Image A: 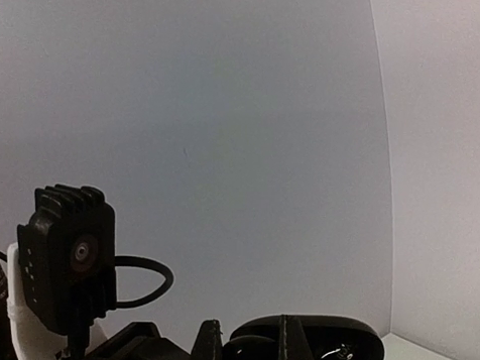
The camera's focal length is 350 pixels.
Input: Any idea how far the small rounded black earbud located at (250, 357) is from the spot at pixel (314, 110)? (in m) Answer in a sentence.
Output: Measured in 3D, the distance from the small rounded black earbud located at (250, 357) to the spot at pixel (314, 110) is 0.521 m.
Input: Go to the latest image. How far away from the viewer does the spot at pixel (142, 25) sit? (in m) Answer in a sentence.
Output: The scene depth at the spot at pixel (142, 25) is 0.424 m.
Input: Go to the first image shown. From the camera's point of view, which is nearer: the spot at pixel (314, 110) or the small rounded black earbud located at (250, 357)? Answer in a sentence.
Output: The spot at pixel (314, 110) and the small rounded black earbud located at (250, 357) differ in depth, and the closer of them is the small rounded black earbud located at (250, 357).
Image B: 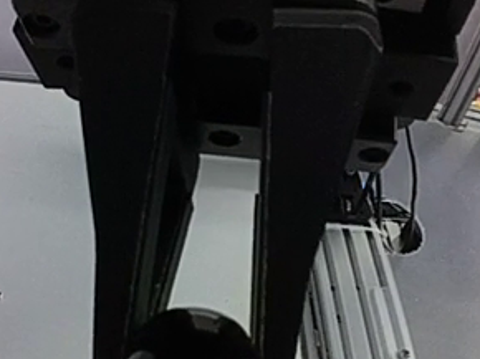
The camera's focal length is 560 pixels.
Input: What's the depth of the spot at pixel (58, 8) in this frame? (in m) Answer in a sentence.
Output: The picture puts the spot at pixel (58, 8) at a depth of 0.112 m.
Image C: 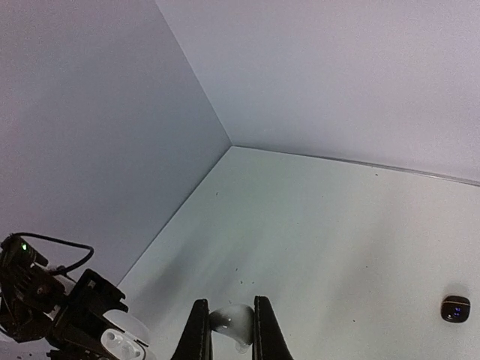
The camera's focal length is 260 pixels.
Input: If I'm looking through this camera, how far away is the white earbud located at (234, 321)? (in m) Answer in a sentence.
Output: The range from the camera to the white earbud located at (234, 321) is 0.085 m.
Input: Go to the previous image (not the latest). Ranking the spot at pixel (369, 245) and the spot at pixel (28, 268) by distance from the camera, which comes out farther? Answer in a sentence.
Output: Of the spot at pixel (369, 245) and the spot at pixel (28, 268), the more remote from the camera is the spot at pixel (369, 245).
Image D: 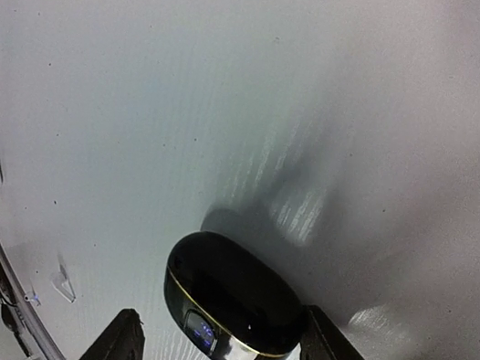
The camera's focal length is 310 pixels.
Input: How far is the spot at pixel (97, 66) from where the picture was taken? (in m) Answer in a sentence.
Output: The picture puts the spot at pixel (97, 66) at a depth of 0.141 m.
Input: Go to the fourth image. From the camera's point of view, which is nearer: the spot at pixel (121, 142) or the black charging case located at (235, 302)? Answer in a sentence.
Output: Depth-wise, of the spot at pixel (121, 142) and the black charging case located at (235, 302), the nearer is the black charging case located at (235, 302).
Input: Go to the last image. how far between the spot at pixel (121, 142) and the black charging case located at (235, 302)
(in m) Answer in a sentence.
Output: The black charging case located at (235, 302) lies at a distance from the spot at pixel (121, 142) of about 0.093 m.
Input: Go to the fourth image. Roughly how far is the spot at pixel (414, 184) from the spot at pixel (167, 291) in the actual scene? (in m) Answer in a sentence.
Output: A straight line from the spot at pixel (414, 184) to the spot at pixel (167, 291) would be 0.086 m long.
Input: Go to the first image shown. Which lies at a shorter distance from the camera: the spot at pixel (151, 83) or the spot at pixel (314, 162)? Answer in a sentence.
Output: Checking the spot at pixel (151, 83) against the spot at pixel (314, 162), the one with less depth is the spot at pixel (151, 83).
